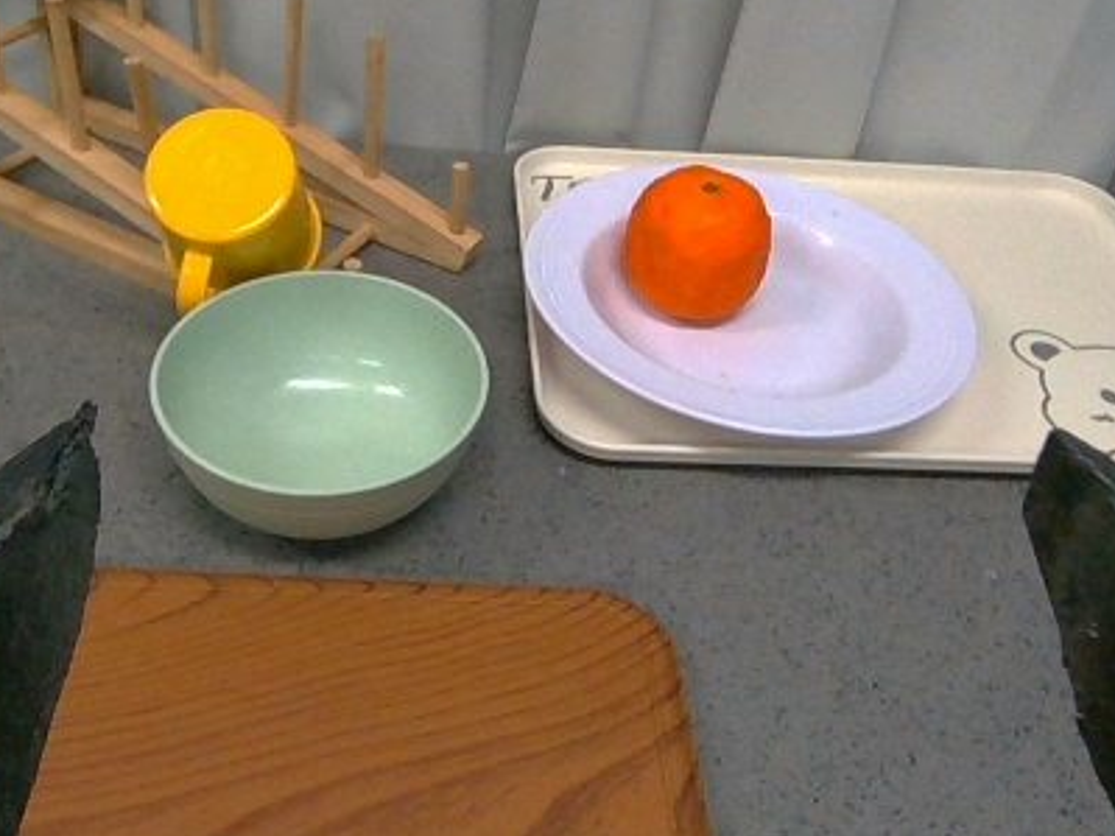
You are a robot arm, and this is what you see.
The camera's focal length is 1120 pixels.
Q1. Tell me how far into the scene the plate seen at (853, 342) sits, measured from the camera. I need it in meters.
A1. 0.594 meters.

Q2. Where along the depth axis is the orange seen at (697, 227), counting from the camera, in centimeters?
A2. 55.1 centimeters.

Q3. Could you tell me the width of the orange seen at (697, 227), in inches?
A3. 2.9 inches.

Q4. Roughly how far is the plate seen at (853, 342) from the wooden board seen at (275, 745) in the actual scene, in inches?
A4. 14.6 inches.

